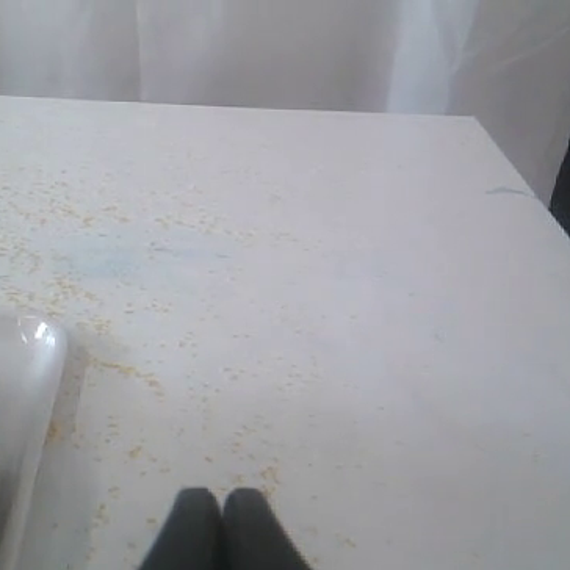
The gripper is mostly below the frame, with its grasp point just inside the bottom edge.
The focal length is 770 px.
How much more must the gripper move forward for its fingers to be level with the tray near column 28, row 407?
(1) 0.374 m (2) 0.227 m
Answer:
2
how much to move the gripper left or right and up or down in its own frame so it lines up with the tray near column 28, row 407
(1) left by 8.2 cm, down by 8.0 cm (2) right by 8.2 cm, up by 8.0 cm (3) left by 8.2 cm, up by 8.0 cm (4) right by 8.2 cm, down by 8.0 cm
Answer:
1
